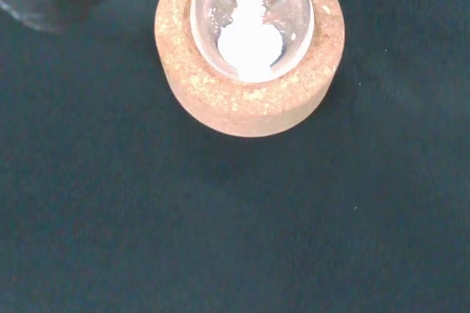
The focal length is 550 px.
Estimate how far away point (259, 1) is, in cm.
19.7
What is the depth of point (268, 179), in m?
0.240
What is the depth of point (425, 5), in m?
0.273
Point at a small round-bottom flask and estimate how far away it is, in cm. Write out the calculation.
Location: (252, 18)
Endpoints: (191, 6), (311, 6)
Apparent size = 311 − 191 = 120 px
True size ≈ 4.9 cm
Distance from the camera = focal length × true size / apparent size = 550 × 4.9 / 120 = 22.5 cm
